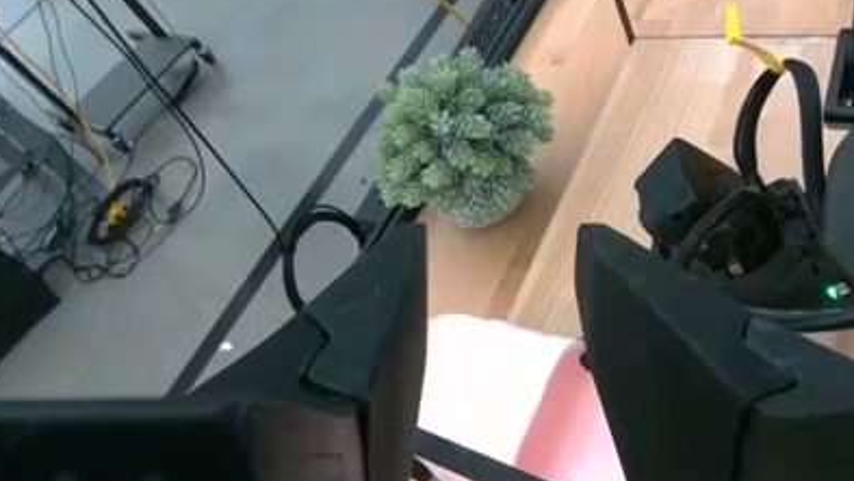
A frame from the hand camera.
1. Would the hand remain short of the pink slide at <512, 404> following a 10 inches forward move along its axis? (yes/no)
no
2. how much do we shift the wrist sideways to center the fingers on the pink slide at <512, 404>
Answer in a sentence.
The horizontal offset in the image from the tool tip to the pink slide at <512, 404> is 1.0 inches right.
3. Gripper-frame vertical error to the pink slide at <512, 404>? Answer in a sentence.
The vertical component of the pink slide at <512, 404>'s offset from the gripper axis, in the wrist image, is 8.1 inches down.
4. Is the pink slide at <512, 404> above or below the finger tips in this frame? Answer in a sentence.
In the frame, the pink slide at <512, 404> is below the finger tips.
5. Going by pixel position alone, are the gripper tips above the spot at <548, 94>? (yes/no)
No.
